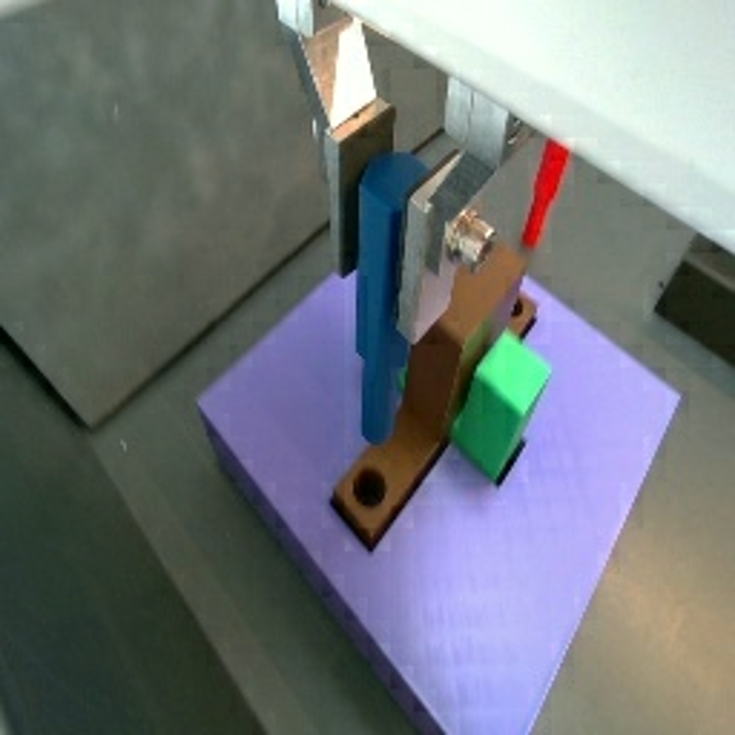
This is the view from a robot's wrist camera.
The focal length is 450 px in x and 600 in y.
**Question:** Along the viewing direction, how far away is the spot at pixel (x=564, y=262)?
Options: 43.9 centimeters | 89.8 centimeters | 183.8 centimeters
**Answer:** 43.9 centimeters

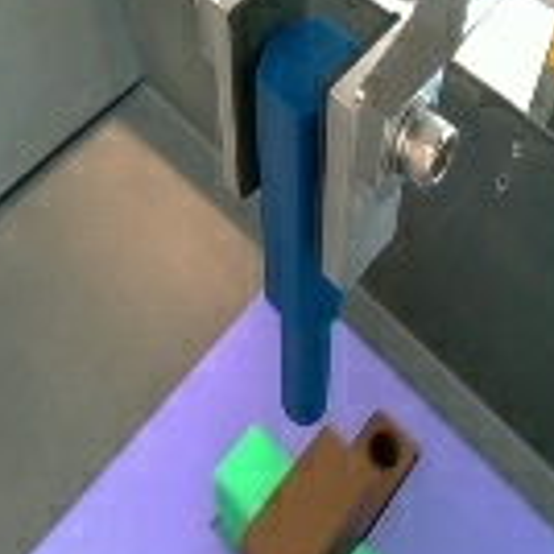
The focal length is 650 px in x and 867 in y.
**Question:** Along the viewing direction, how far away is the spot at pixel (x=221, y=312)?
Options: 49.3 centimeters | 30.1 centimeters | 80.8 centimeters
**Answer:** 49.3 centimeters

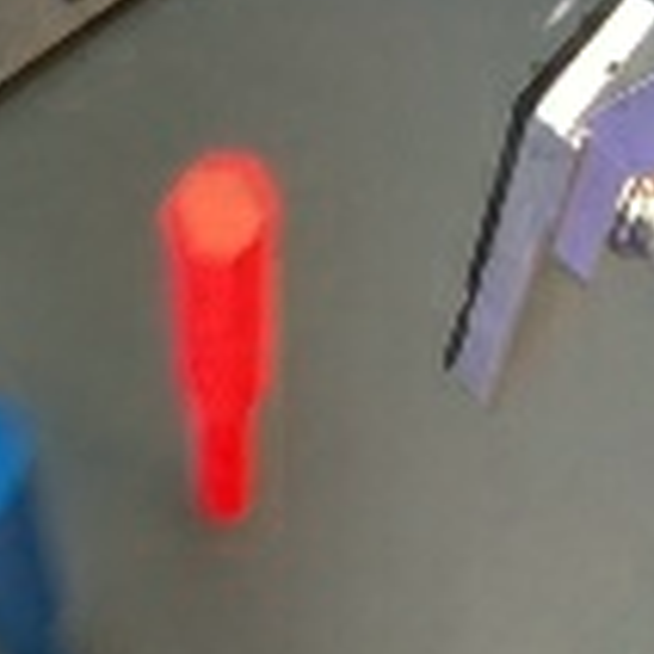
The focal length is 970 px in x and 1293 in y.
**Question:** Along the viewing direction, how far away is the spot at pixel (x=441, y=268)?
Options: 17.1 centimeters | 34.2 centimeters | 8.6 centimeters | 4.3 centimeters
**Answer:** 34.2 centimeters

